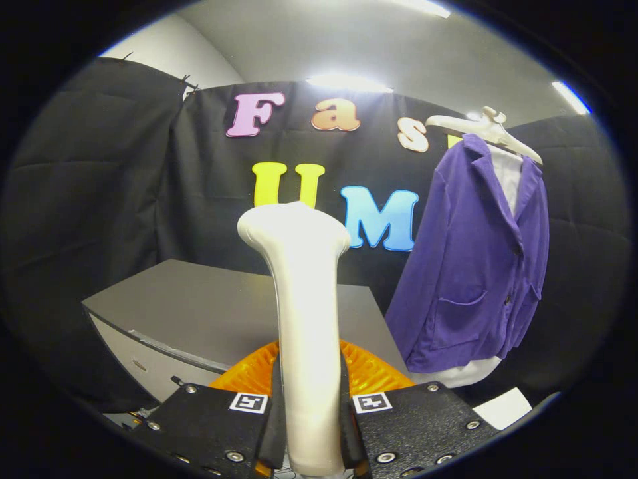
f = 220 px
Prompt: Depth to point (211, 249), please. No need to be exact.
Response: About 88 centimeters

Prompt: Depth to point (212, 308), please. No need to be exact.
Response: About 31 centimeters

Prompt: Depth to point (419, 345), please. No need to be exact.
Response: About 38 centimeters

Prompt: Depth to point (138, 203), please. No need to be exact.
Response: About 71 centimeters

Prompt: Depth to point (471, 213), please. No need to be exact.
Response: About 34 centimeters

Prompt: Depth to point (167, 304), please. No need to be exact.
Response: About 29 centimeters

